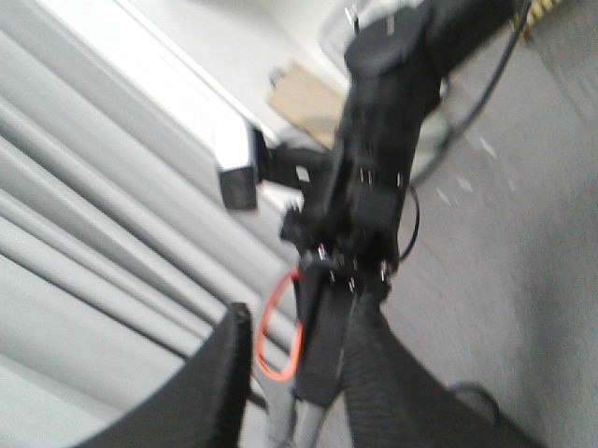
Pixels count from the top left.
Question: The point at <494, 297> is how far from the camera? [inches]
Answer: 25.1

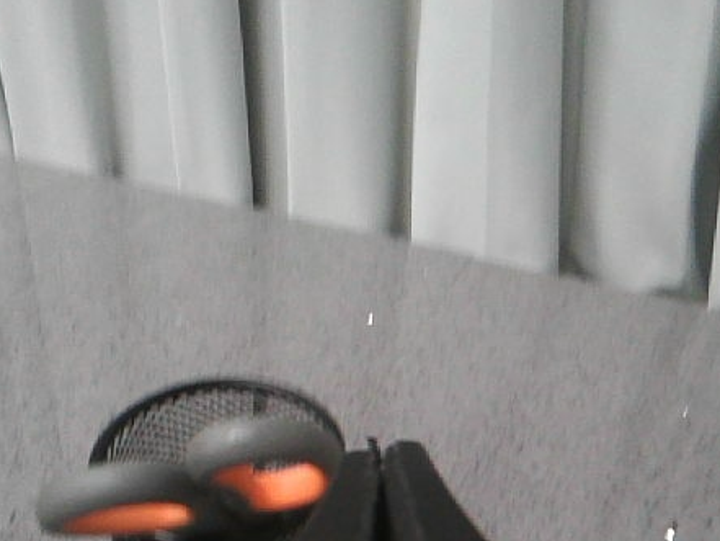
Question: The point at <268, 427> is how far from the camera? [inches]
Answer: 8.4

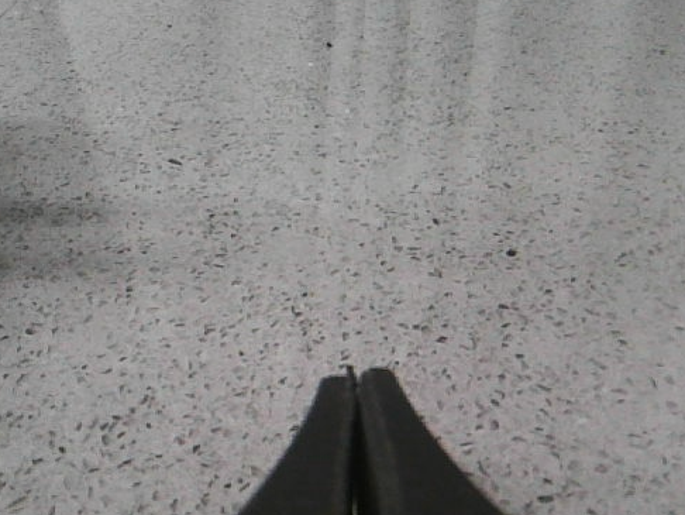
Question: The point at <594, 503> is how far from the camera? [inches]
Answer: 5.8

